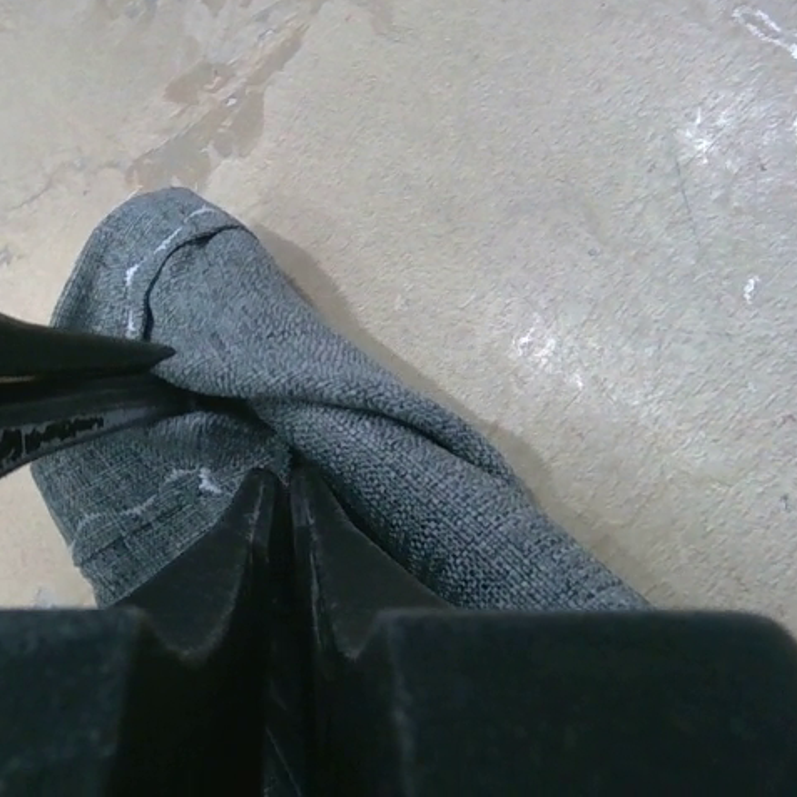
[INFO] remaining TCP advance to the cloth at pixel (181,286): 3.2 cm
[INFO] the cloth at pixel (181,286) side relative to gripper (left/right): Left
